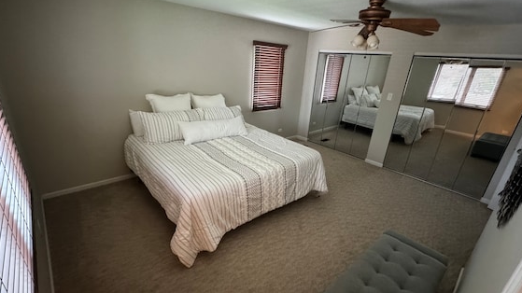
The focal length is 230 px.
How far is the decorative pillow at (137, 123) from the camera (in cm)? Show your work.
Opposite edges: (134, 110), (138, 136)
Actual span ≈ 33.5 cm
Apparent span = √((138 − 134)² + (136 − 110)²) = 26 px
Depth = focal length × actual span ÷ apparent span = 230 × 33.5 ÷ 26 = 296.3 cm
